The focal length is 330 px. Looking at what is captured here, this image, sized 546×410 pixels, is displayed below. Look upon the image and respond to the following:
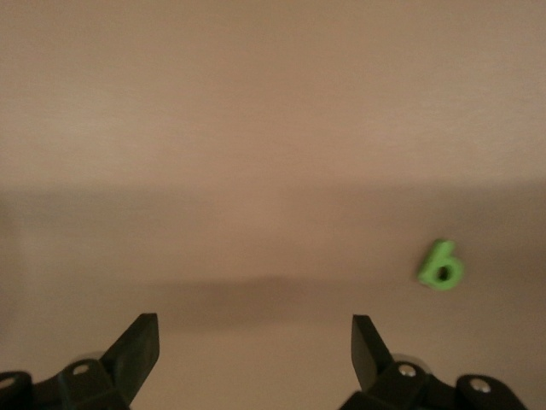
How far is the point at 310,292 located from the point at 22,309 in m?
0.21

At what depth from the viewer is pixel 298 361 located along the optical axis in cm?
24.4

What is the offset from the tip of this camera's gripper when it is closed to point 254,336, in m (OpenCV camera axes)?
(-0.005, 0.032, 0.078)

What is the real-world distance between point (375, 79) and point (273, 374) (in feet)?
0.73

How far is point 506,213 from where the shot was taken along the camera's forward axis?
22.8 cm

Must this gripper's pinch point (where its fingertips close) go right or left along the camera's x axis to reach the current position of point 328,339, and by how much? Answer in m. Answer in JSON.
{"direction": "right", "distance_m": 0.049}

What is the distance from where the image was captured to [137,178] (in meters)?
0.23

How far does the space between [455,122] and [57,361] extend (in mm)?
334

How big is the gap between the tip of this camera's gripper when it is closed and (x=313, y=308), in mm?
84

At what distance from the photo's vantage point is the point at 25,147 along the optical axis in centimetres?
22.8

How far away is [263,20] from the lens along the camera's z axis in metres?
0.21

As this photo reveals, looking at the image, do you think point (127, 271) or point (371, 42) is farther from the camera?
point (127, 271)

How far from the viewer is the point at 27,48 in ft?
0.72

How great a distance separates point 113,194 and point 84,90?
0.07m

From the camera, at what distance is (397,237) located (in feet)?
0.76

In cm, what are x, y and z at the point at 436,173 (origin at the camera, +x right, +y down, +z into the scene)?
(11.0, -2.4, 22.5)

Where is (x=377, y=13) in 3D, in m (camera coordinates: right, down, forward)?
(0.066, -0.127, 0.213)

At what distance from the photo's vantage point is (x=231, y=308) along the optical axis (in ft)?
0.79

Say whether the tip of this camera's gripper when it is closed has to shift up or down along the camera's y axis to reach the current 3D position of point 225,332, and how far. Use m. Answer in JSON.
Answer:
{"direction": "down", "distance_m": 0.029}

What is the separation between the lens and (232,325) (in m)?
0.24

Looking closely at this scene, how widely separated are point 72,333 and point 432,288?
10.48 inches

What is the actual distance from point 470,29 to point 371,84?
2.84 inches

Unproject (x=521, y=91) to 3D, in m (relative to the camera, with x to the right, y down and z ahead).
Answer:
(0.164, -0.078, 0.218)

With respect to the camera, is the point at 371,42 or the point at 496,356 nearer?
the point at 371,42
